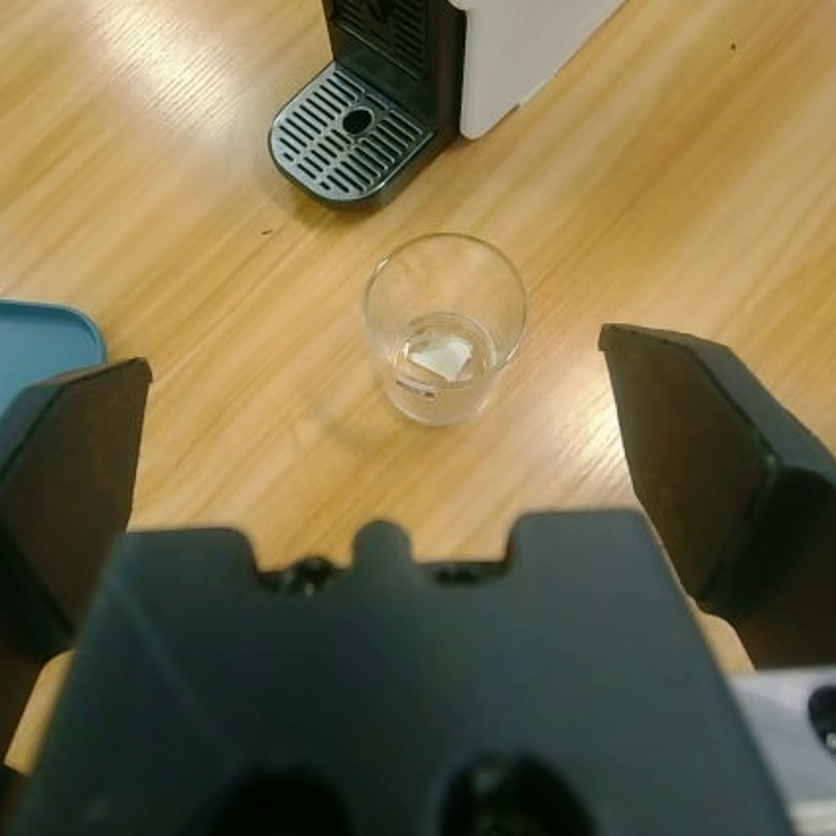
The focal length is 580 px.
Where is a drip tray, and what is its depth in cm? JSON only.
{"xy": [340, 140], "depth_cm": 34.3}
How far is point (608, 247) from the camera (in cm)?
34.0
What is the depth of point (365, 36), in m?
0.32
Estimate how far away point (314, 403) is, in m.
0.33
